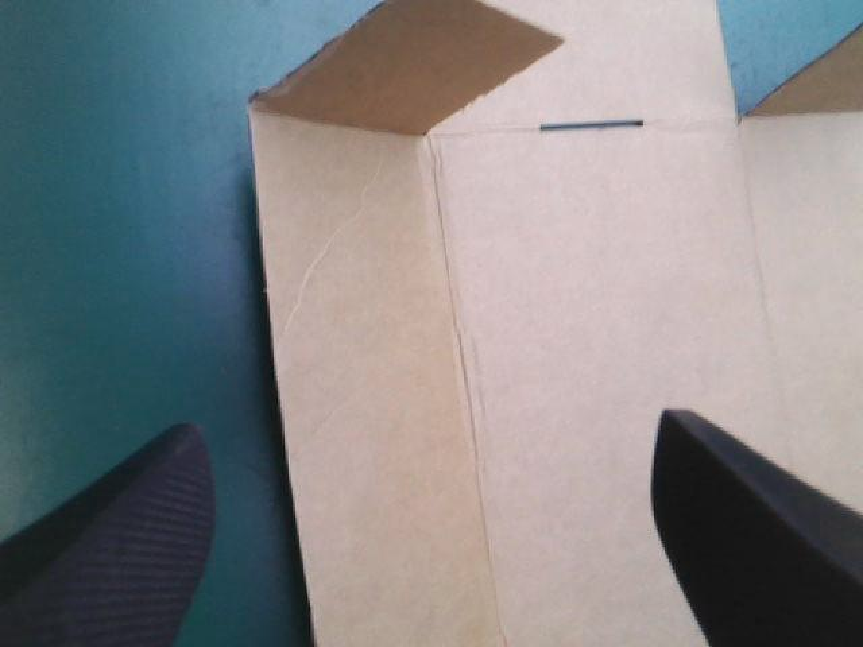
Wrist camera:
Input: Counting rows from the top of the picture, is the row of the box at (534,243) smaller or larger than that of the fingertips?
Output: smaller
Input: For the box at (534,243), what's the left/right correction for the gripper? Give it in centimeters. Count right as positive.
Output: 5.3
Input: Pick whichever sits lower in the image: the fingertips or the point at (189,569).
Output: the point at (189,569)
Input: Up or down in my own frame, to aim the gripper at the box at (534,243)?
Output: down
